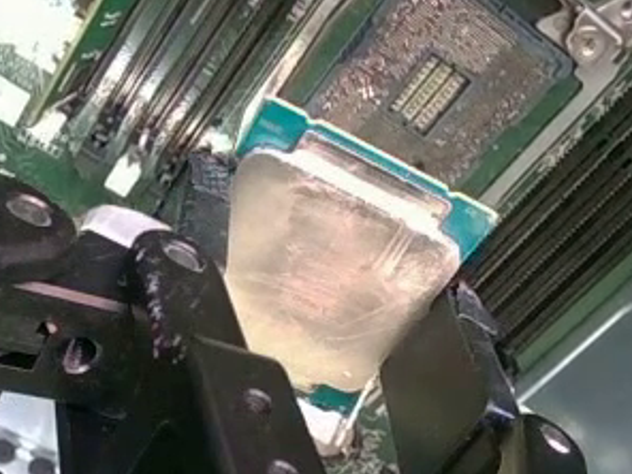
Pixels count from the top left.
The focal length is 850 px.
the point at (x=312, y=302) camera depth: 15.1 cm
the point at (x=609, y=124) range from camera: 23.9 cm
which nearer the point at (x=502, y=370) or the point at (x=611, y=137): The point at (x=502, y=370)
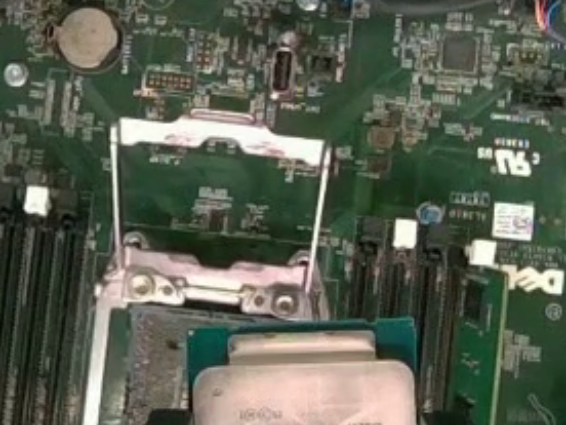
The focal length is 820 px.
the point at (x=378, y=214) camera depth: 26.9 cm
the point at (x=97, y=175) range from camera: 26.8 cm
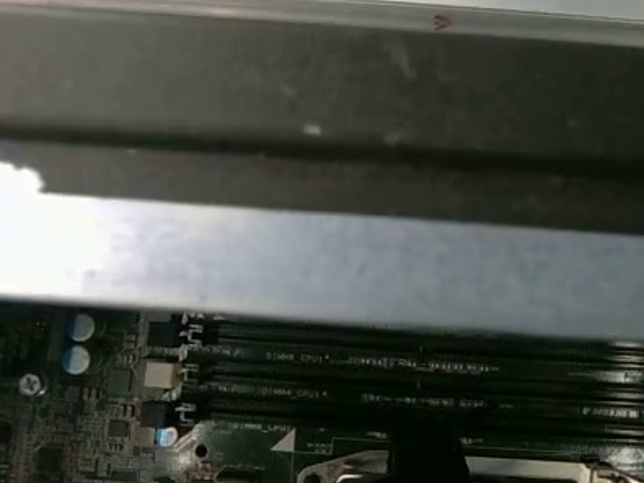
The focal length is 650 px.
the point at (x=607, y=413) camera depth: 17.9 cm
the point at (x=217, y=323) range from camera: 18.4 cm
